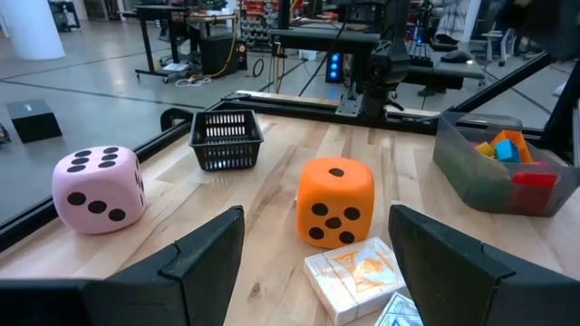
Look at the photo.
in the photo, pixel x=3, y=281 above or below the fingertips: below
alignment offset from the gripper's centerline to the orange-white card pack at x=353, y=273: right 4.8 cm / down 13.7 cm
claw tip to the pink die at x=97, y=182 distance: 29.6 cm
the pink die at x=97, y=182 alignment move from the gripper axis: left 21.9 cm / down 6.7 cm
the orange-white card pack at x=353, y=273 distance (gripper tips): 19.6 cm
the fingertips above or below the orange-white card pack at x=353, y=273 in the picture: above
